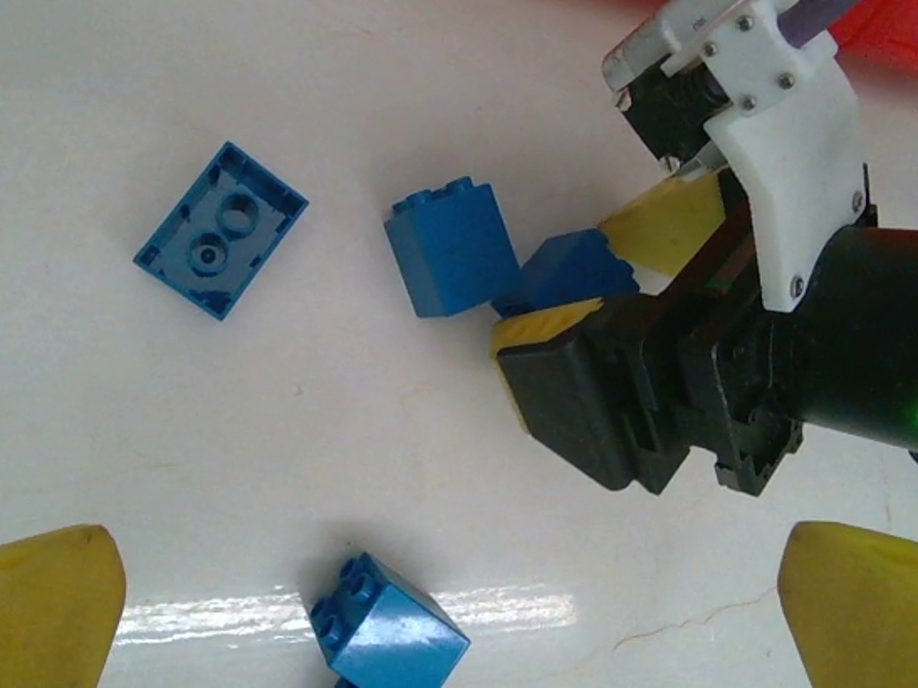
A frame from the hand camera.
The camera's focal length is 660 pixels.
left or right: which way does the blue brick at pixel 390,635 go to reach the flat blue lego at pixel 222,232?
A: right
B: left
B

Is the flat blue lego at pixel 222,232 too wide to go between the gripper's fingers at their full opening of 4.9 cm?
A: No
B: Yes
A

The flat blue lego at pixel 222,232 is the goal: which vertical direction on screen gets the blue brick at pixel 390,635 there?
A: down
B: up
B

